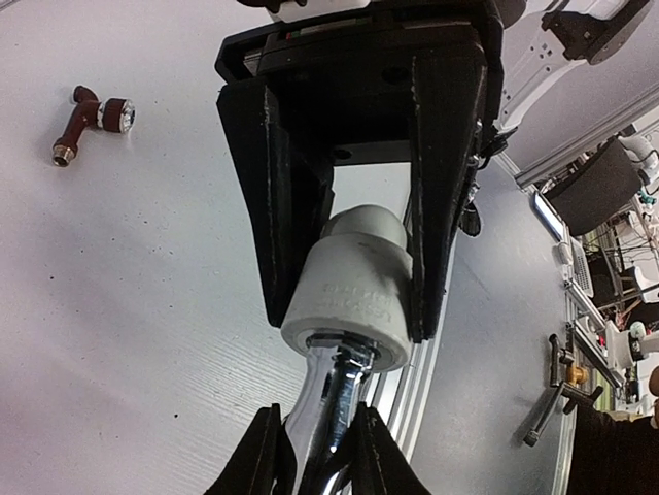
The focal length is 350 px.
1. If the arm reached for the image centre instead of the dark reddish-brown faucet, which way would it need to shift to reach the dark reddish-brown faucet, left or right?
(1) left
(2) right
(1)
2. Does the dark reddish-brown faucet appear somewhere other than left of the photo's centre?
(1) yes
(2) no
(2)
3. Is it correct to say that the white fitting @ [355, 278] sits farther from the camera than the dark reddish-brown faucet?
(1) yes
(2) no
(2)
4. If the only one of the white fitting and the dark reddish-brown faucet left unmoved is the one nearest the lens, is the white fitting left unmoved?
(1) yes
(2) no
(1)
